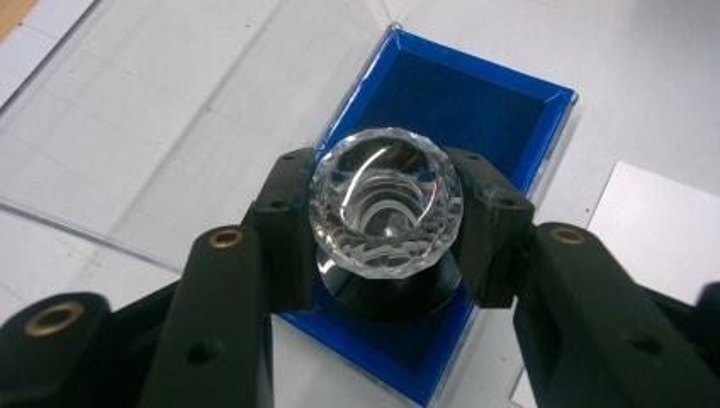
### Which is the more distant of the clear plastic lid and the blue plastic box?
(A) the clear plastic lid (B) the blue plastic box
(A) the clear plastic lid

